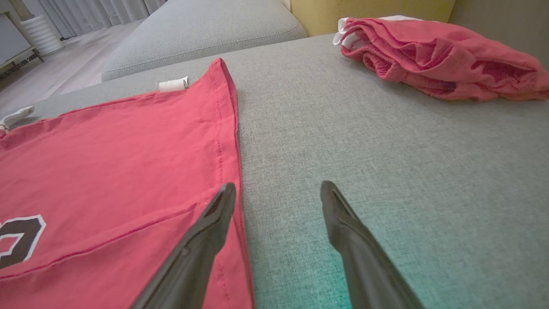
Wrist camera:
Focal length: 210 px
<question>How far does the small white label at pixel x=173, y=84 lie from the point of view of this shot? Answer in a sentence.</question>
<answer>The distance from the camera to the small white label at pixel x=173, y=84 is 221 mm.</answer>
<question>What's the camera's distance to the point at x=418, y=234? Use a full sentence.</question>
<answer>The camera's distance to the point at x=418, y=234 comes out to 114 mm.</answer>
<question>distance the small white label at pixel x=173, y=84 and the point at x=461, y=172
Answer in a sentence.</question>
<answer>A string stretched from the small white label at pixel x=173, y=84 to the point at x=461, y=172 would measure 263 mm.</answer>
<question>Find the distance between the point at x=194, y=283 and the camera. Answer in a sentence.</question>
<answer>In camera coordinates, the point at x=194, y=283 has a depth of 64 mm.</answer>
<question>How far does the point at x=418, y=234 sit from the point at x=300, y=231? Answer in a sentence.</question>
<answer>Taking depth into account, the point at x=300, y=231 and the point at x=418, y=234 are 65 mm apart.</answer>
